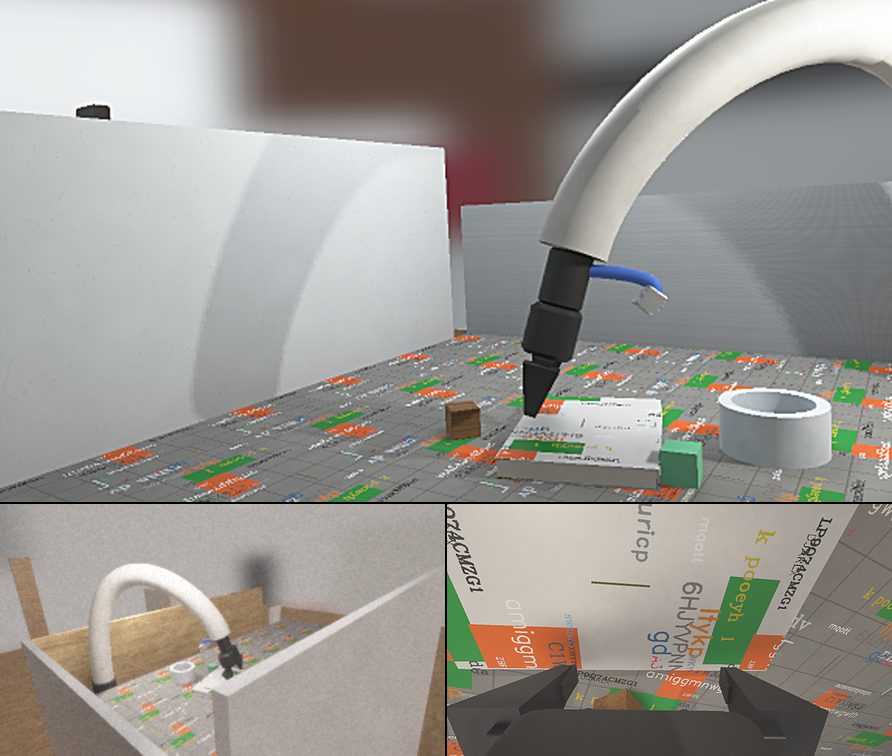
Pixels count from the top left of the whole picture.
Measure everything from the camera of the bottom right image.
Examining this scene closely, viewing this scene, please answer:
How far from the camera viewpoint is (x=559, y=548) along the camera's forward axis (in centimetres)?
11.5

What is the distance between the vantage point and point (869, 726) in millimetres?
323

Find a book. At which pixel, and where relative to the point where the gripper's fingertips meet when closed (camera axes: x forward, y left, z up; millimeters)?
(631, 583), offset (-17, 8, 52)

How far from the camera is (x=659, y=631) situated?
0.504ft

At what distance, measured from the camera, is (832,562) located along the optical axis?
0.160m

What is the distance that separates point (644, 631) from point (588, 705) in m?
0.115

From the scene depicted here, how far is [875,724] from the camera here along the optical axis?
1.056ft

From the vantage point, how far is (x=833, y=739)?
335 mm

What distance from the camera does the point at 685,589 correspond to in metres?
0.137

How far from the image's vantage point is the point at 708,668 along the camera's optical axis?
0.182 metres

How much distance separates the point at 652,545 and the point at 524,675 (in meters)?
0.149

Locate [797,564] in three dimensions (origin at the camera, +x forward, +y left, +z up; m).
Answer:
(0.136, -0.072, 0.037)

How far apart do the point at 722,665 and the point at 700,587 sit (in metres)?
0.071

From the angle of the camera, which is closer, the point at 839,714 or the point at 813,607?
the point at 813,607

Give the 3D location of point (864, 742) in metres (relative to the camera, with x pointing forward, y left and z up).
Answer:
(0.355, -0.287, -0.166)

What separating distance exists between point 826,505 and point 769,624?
7.2cm

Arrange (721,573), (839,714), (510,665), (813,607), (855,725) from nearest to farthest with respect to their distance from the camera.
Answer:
(721,573) < (510,665) < (813,607) < (839,714) < (855,725)

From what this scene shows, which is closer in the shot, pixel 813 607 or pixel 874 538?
pixel 874 538
